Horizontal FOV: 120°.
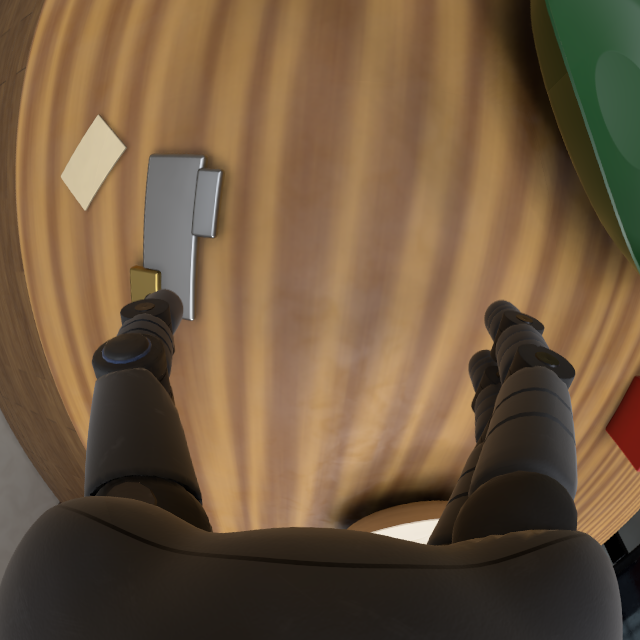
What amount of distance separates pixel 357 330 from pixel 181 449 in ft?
0.596

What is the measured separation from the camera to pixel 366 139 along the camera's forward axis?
0.177 m

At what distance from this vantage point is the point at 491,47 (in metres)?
0.135

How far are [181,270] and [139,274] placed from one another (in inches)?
1.49

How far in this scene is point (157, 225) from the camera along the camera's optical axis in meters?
0.200

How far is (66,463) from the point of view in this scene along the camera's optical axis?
204.6 centimetres

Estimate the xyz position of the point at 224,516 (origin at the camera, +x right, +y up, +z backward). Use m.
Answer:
(-0.139, -0.286, -0.368)

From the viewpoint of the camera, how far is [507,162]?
17.3cm

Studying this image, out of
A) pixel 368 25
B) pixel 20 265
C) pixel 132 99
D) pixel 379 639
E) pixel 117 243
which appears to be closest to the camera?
pixel 379 639

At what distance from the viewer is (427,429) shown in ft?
0.895

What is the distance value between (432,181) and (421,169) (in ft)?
0.037

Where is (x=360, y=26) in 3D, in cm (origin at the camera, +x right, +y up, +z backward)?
(2.8, 20.2, -14.1)

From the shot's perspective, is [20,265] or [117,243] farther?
[20,265]

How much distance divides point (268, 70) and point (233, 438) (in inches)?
12.86

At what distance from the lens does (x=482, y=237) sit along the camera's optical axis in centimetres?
19.8

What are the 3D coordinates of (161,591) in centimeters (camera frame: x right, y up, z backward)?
(-1.7, -2.9, -2.0)

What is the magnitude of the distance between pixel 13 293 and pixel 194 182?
2.273 metres

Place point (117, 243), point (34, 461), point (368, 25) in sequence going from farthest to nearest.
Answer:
point (34, 461) > point (117, 243) > point (368, 25)

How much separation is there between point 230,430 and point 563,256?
0.350 meters

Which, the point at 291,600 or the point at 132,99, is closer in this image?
the point at 291,600

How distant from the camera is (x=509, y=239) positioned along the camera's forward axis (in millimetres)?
196

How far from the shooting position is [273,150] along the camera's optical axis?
0.601ft
